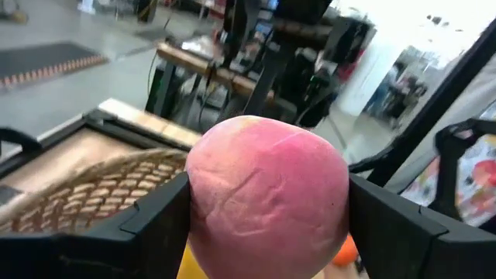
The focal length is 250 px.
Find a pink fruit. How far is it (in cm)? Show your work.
Pixel: (267, 171)
Endpoints: (192, 197), (347, 197)
Apparent size = 347 - 192 = 155 px
True size ≈ 5.8 cm
Distance = focal length * true size / apparent size = 250 * 5.8 / 155 = 9.4 cm
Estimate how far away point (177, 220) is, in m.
0.085
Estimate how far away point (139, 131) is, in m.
0.678
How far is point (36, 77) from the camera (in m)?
2.277
